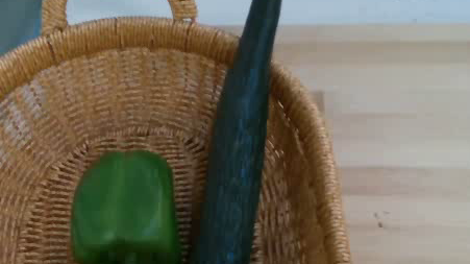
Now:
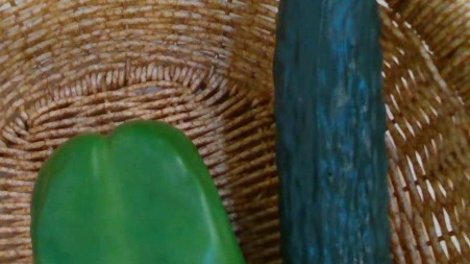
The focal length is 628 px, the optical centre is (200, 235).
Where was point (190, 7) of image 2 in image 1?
[190, 98]
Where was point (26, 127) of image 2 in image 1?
[87, 149]
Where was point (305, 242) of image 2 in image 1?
[207, 215]
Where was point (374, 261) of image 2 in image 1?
[238, 228]
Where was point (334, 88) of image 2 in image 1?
[234, 140]
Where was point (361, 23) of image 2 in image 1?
[253, 112]
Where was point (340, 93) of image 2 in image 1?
[236, 143]
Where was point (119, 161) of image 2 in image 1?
[124, 162]
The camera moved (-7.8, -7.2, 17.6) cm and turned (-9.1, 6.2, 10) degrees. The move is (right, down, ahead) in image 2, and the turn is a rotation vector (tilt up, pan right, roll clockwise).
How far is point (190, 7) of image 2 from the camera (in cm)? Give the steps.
Same point in image 1: (190, 98)
Lens distortion: small
Without the rotation = (190, 98) rotated by (9.1, -6.2, -10) degrees = (85, -2)
Shift in x = 85 - 190 = -105 px
Pixels from centre = 85 - 200 = -115 px
Depth = (focal length * move right - pixels from centre * move ahead) / shift = (628 * (-7.8) - (-115) * 17.6) / (-105) = (-4898.4 - (-2024)) / (-105) = -2874.4 / (-105) = 27.4 cm
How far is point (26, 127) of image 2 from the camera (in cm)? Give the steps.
Same point in image 1: (87, 149)
Lens distortion: small
Without the rotation = (87, 149) rotated by (9.1, -6.2, -10) degrees = (-13, 70)
Shift in y = 70 - 127 = -57 px
Pixels from centre = 70 - 235 = -165 px
Depth = (focal length * move down - pixels from centre * move ahead) / shift = (628 * (-7.2) - (-165) * 17.6) / (-57) = (-4521.6 - (-2904)) / (-57) = -1617.6 / (-57) = 28.4 cm
